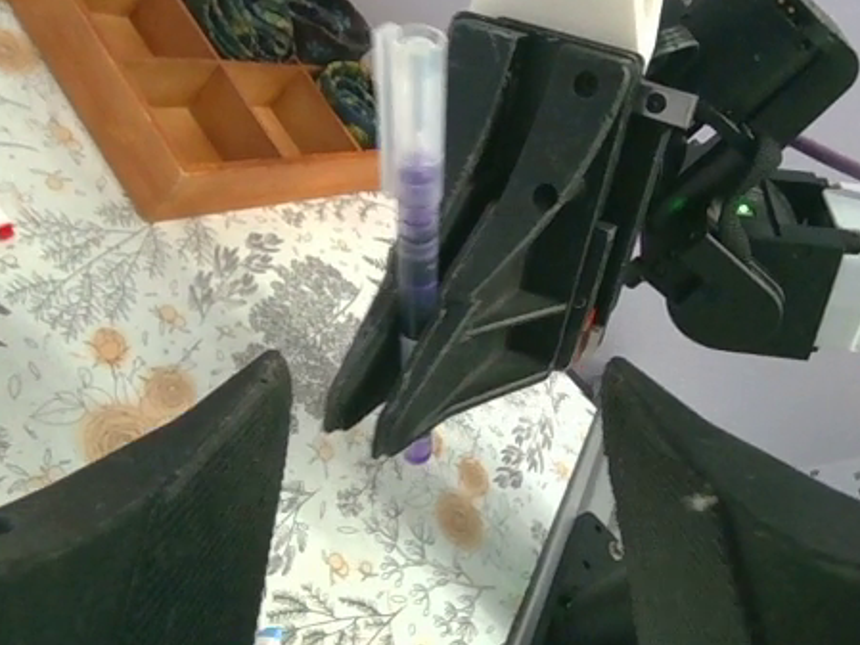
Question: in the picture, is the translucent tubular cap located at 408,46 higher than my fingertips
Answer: Yes.

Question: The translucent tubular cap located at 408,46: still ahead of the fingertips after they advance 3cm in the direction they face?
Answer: Yes.

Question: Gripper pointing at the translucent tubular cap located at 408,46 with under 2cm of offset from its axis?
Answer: No.

